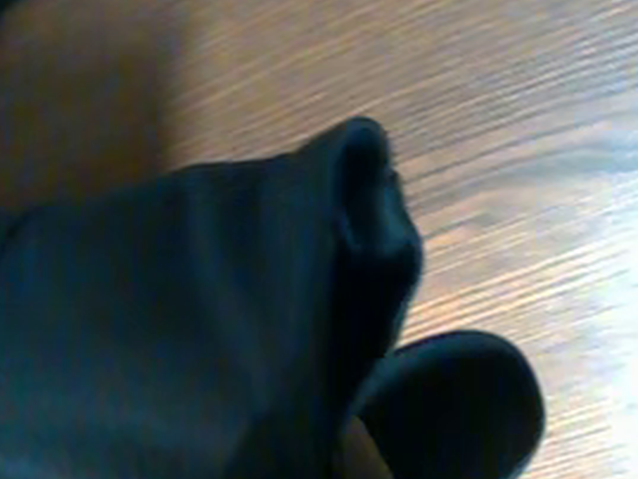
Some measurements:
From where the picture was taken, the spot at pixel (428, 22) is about 21.6 cm away.
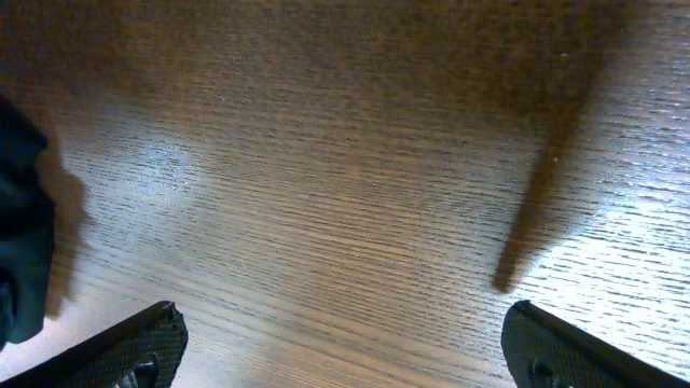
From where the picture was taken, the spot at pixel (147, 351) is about 7.9 cm away.
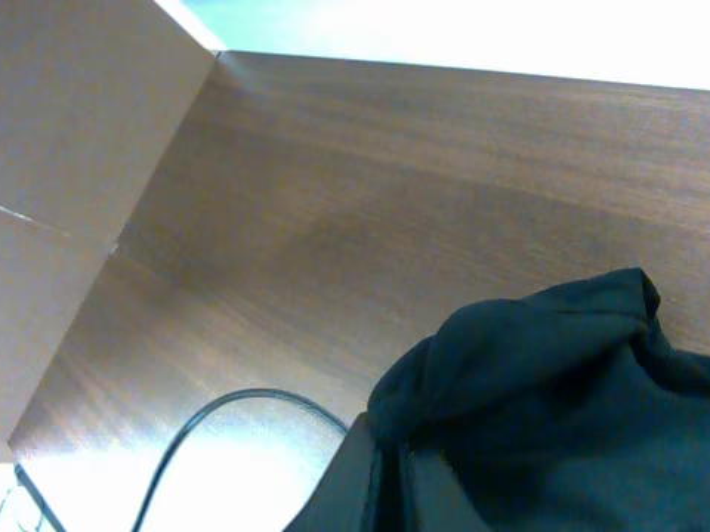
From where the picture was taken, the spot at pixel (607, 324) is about 37.4 cm away.
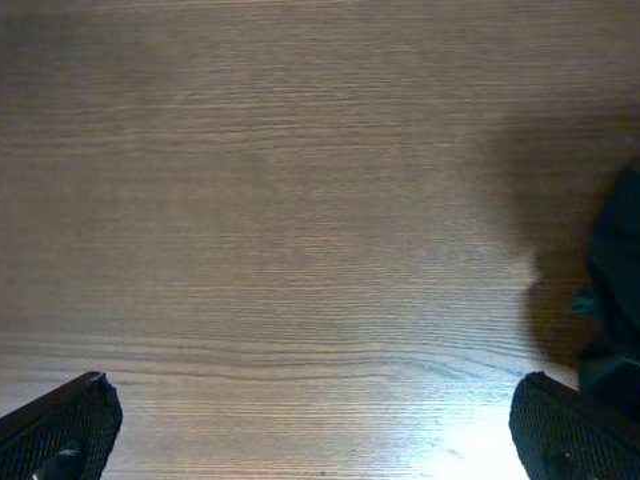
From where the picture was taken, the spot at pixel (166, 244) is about 31.5 cm away.
